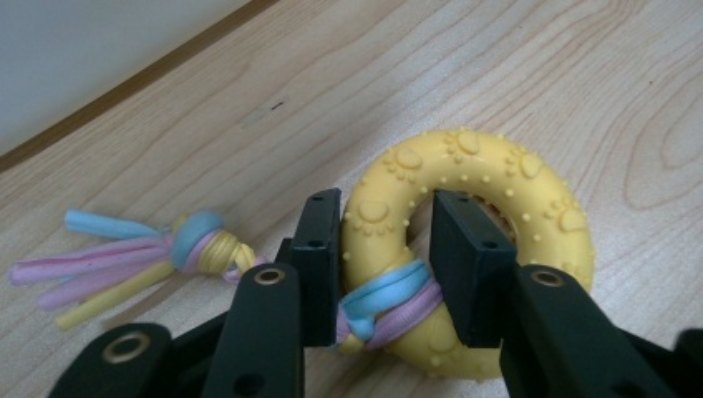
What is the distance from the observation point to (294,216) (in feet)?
0.377

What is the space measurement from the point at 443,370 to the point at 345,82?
99mm

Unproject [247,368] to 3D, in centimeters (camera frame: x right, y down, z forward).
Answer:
(-1.4, 2.4, 5.0)

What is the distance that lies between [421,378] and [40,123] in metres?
0.136

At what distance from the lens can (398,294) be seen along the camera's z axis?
8.3cm

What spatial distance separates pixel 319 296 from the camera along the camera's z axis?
0.074 meters

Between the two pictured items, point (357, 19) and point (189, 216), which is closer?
point (189, 216)

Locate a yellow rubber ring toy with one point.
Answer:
[498, 191]

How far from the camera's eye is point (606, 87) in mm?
132

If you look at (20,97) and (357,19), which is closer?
(20,97)

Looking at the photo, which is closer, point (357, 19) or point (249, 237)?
point (249, 237)

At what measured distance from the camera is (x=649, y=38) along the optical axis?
14.0 cm

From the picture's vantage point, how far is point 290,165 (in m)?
0.121

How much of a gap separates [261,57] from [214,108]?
27 mm

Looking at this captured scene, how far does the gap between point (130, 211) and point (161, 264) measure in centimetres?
2.2

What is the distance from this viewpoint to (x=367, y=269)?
0.285 ft

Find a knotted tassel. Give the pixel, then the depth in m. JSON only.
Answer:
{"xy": [125, 256], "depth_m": 0.107}

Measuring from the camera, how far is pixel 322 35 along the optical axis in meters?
0.139

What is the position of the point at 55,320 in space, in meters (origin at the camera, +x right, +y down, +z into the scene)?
(-0.086, 0.035, 0.104)
